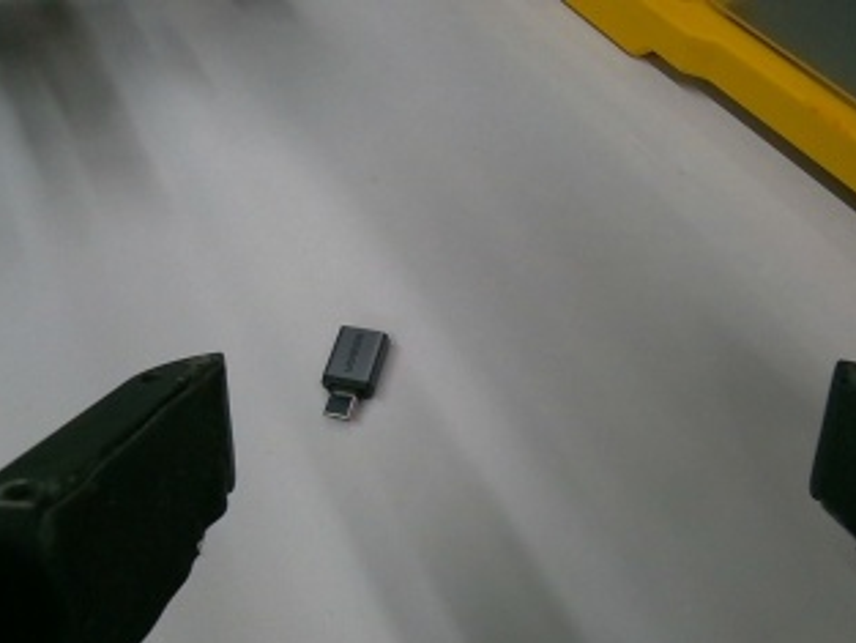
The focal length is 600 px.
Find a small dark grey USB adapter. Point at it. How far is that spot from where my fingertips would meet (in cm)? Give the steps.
Where the fingertips would meet: pixel (508, 362), depth ≈ 11.2 cm
Small dark grey USB adapter: pixel (351, 376), depth ≈ 16.5 cm
Forward = object depth − fingertip depth = 16.5 − 11.2 = 5.3 cm
Right of the fingertips ≈ -3.9 cm
Down from the fingertips ≈ 0.7 cm
Total distance = √(forward² + right² + down²) = √(5.3² + (-3.9)² + 0.7²) = 6.6 cm
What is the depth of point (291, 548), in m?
0.151
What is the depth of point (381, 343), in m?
0.170
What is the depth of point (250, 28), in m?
0.262
